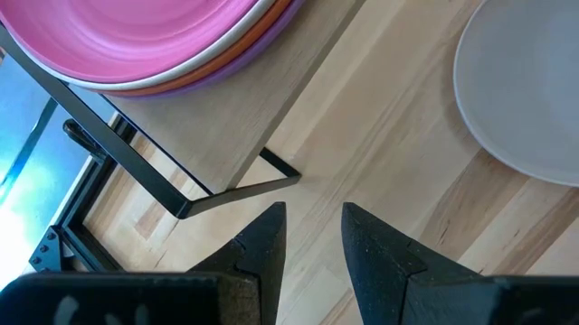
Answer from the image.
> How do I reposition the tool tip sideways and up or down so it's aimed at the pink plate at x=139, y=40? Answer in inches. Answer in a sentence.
For the TCP to aim directly at the pink plate, the required in-plane correction is 3.2 inches to the left and 2.5 inches up.
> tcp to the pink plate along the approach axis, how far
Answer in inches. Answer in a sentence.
The forward offset of the pink plate from the gripper's fingertips along the approach axis is 2.0 inches.
